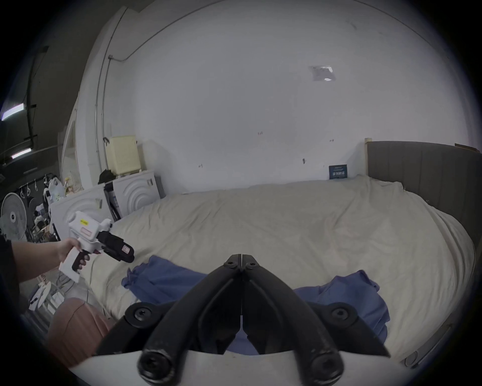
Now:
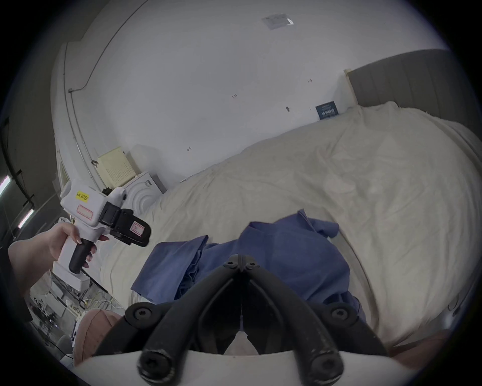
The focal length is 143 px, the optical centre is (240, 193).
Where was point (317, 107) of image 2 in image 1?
[330, 166]
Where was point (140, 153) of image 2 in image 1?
[152, 150]
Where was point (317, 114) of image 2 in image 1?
[328, 173]
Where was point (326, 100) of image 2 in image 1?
[340, 162]
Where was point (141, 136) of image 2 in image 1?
[159, 135]
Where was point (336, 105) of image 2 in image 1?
[347, 169]
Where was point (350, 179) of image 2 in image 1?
[344, 256]
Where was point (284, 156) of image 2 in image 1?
[293, 212]
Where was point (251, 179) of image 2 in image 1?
[259, 227]
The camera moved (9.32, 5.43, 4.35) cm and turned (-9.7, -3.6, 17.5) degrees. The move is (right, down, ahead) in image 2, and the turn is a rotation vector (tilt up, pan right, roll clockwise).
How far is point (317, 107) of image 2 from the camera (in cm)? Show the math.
In image 1: (330, 166)
Lens distortion: too large to triangulate
Depth: about 89.7 cm
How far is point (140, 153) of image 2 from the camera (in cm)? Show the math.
In image 1: (152, 150)
Lens distortion: too large to triangulate
Depth: about 148.5 cm
